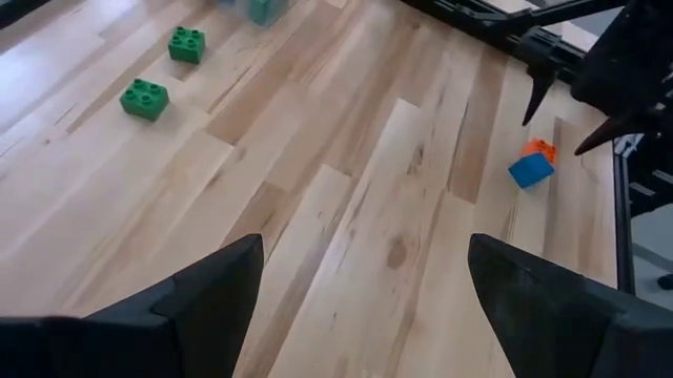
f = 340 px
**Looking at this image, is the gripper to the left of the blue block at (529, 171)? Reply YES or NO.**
YES

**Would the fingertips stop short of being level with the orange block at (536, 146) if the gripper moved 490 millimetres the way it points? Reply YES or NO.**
NO

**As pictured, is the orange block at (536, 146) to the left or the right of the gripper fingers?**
right

